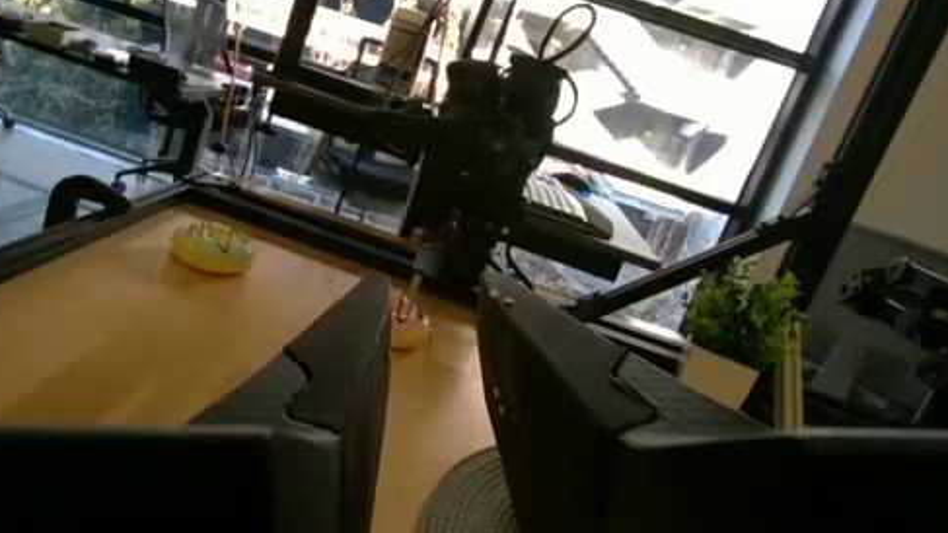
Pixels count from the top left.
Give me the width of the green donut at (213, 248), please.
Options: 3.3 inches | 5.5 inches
3.3 inches
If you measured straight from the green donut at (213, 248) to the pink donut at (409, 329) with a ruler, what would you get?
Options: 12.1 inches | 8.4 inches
8.4 inches
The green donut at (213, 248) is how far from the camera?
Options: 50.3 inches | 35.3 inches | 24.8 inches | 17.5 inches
24.8 inches
